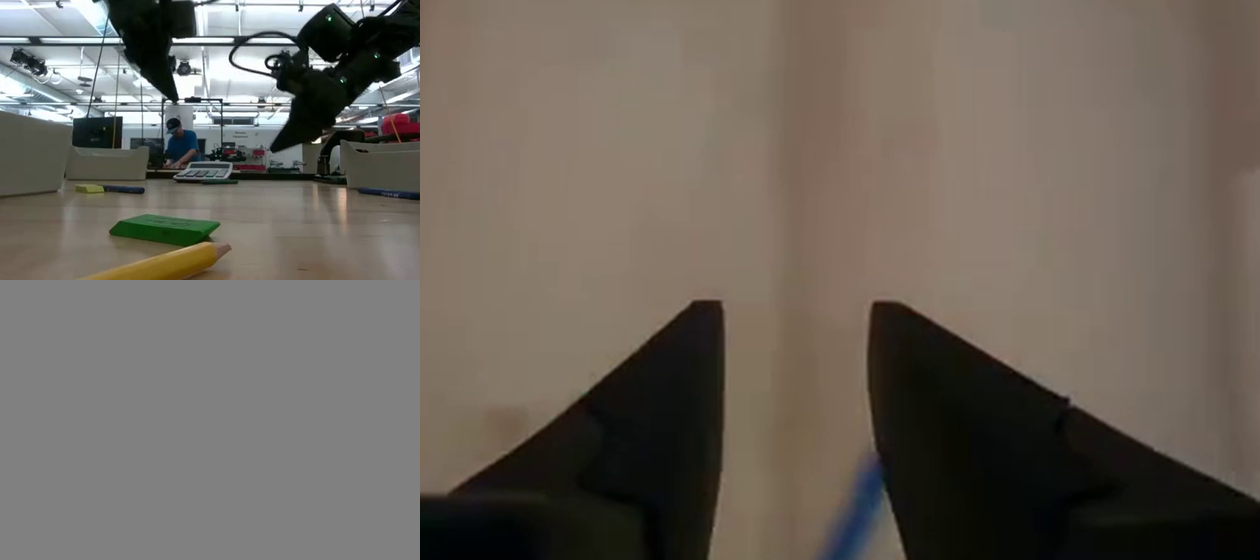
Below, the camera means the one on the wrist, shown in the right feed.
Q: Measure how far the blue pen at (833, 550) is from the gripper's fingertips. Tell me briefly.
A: The blue pen at (833, 550) is located 0.142 metres from the end effector's fingertips.
